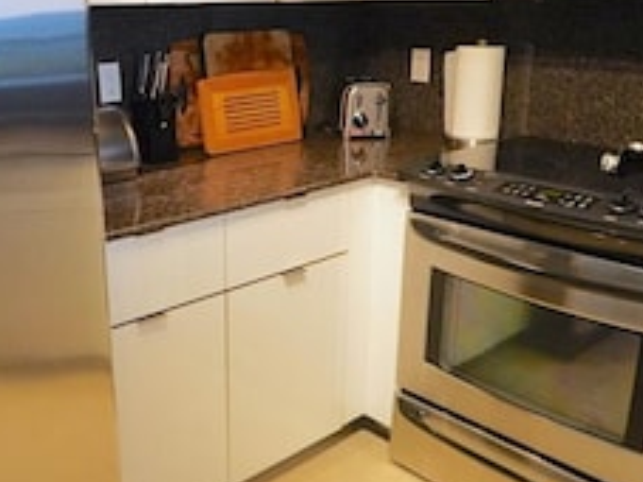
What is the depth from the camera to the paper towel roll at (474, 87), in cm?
233.4
